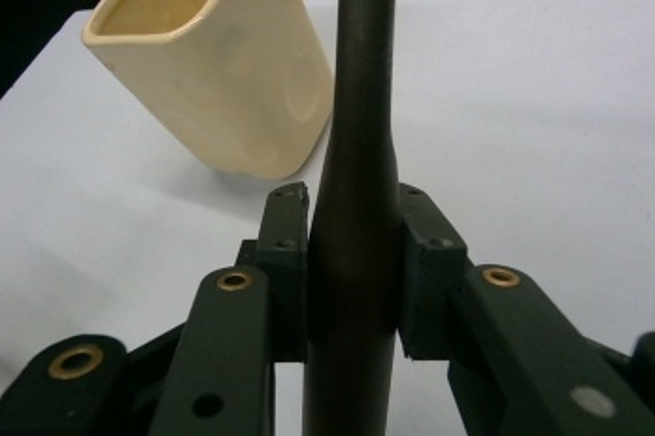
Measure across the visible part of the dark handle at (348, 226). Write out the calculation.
True span ≈ 1.7 cm
Endpoints: (313, 224), (398, 229)
Span in pixels = √((398 − 313)² + (229 − 224)²) = 85 px
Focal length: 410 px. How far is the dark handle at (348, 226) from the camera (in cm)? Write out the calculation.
Depth = focal length × true span ÷ span in pixels = 410 × 1.7 ÷ 85 = 8.2 cm
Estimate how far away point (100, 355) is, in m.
0.061
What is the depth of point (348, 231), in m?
0.081
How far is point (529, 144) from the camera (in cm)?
20.6
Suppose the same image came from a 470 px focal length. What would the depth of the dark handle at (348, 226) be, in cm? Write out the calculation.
Depth = focal length × true span ÷ span in pixels = 470 × 1.7 ÷ 85 = 9.4 cm
